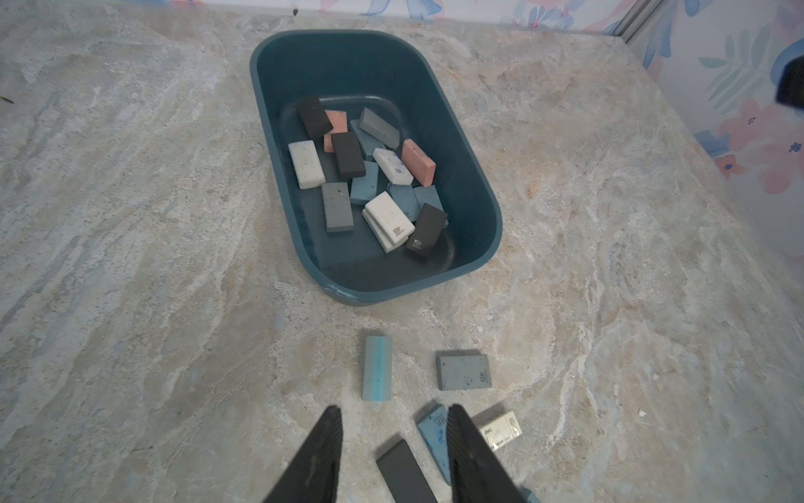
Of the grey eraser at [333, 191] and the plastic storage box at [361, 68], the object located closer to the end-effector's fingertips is the grey eraser.
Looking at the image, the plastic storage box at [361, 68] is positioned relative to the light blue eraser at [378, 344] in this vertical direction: up.
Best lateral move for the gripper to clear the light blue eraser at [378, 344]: right.
